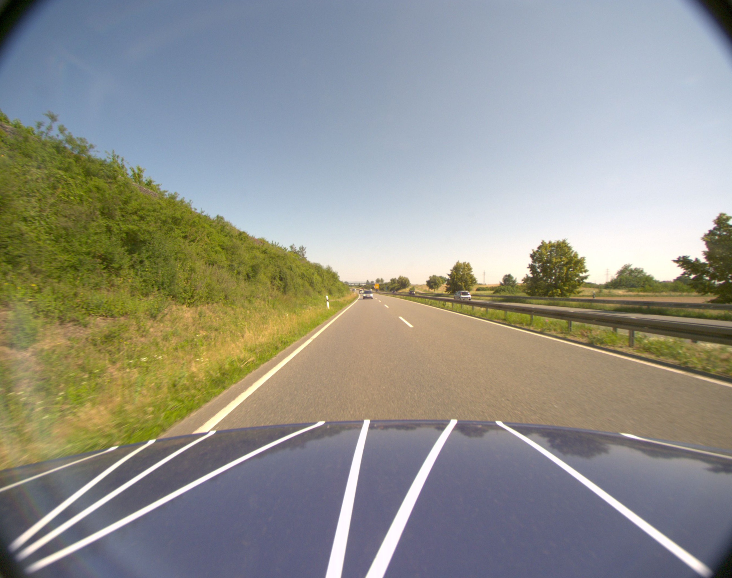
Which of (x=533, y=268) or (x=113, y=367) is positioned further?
(x=533, y=268)

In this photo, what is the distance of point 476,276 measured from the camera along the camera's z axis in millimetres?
59136

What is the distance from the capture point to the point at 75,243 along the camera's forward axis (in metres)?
6.65

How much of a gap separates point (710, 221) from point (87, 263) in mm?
30138

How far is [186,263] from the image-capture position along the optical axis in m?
11.3

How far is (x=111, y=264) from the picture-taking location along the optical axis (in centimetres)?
754

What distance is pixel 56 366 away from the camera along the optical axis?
4.68 metres

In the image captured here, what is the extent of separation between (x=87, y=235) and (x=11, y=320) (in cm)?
318

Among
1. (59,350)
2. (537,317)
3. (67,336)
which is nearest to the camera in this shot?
(59,350)

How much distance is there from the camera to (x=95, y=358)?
5.38 metres

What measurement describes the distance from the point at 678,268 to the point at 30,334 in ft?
94.5

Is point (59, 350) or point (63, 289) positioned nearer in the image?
point (59, 350)

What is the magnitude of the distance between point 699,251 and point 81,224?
105 feet

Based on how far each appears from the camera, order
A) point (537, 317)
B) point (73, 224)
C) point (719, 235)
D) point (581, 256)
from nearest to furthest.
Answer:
point (73, 224), point (537, 317), point (719, 235), point (581, 256)

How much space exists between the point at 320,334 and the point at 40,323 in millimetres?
6900

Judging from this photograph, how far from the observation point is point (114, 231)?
25.9 feet

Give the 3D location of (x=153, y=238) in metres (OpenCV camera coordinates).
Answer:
(-7.55, -1.88, 9.07)

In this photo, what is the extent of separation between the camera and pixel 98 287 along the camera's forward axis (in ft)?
23.6

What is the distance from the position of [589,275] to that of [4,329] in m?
38.2

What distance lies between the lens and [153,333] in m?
7.37

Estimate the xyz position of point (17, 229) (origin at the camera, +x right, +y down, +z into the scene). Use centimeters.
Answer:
(-771, -138, 567)

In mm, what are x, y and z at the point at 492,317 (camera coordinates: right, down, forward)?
(6072, 1233, 12521)

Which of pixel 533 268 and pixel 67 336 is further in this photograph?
pixel 533 268
